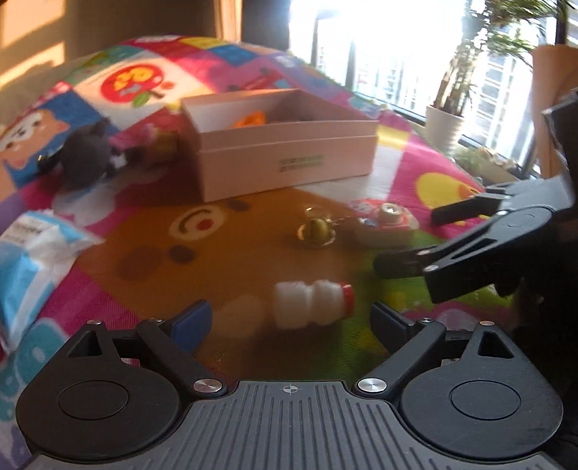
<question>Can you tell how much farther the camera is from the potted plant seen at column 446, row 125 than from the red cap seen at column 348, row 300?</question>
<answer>about 137 centimetres</answer>
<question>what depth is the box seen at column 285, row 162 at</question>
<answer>about 26 centimetres</answer>
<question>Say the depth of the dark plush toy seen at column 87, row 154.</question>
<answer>about 24 centimetres</answer>
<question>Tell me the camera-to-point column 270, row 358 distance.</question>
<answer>about 14 centimetres</answer>
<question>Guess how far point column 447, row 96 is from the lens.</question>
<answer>about 149 centimetres</answer>
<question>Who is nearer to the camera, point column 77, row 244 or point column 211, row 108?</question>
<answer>point column 77, row 244</answer>
